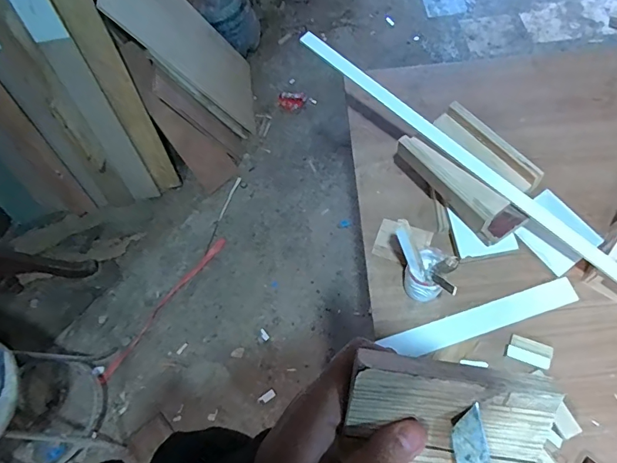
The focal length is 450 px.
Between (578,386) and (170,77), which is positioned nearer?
(578,386)

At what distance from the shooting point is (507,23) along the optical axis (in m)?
1.997

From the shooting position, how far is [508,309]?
0.705 metres

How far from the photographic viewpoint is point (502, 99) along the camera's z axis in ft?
2.962

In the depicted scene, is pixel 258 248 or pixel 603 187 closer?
pixel 603 187

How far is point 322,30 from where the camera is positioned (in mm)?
2091

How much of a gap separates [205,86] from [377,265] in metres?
1.231

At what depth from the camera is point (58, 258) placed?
5.725 feet

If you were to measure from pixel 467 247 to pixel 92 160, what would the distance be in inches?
54.12

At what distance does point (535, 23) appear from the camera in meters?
1.996

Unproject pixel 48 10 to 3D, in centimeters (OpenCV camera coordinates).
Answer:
(-71.2, -61.0, 129.1)

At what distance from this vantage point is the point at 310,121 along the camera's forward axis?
6.072ft

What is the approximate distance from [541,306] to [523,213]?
15.7 centimetres

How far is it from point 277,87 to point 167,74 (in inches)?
22.09

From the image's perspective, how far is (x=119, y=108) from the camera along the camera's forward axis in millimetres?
1610

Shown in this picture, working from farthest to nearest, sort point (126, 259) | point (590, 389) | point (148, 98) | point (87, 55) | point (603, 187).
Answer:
point (126, 259), point (148, 98), point (87, 55), point (603, 187), point (590, 389)

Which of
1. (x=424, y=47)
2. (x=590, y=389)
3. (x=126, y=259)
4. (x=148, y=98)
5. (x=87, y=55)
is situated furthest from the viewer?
(x=424, y=47)

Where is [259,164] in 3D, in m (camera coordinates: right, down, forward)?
(-0.189, -0.266, 1.794)

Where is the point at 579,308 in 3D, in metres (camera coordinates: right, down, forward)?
(0.442, 0.125, 0.692)

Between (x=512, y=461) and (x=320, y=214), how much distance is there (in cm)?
145.6

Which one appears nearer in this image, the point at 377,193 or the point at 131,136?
the point at 377,193

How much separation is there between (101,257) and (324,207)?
2.778 feet

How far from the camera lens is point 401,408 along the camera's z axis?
0.765 feet
